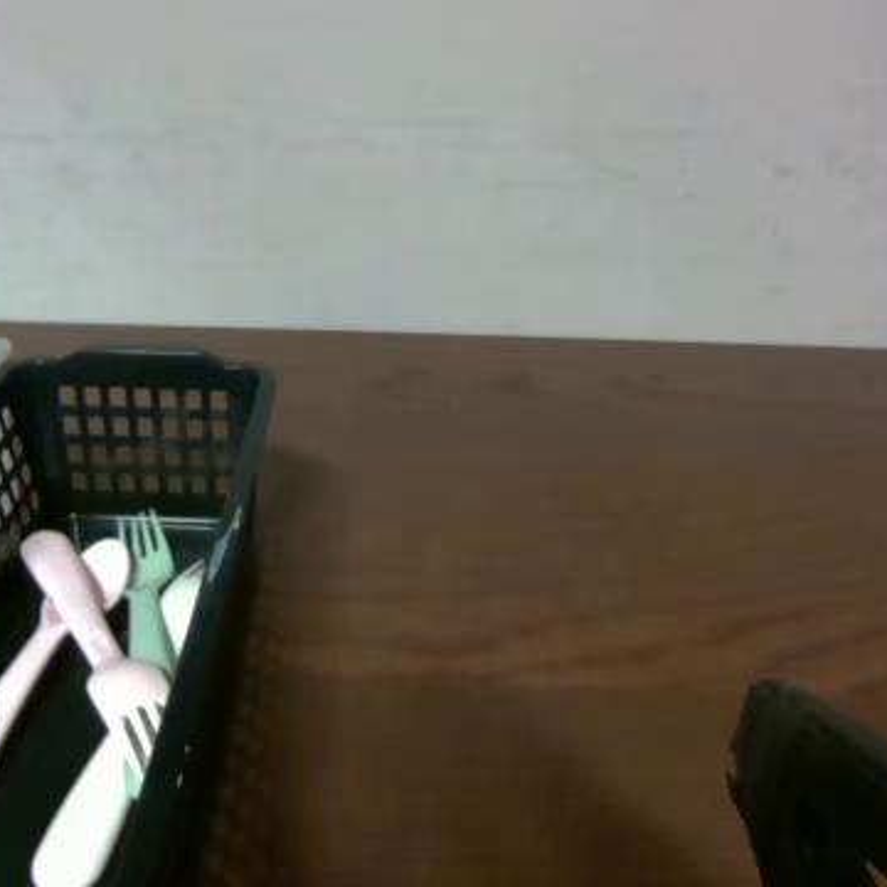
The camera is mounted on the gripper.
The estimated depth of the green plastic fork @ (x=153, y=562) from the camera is 14 inches.
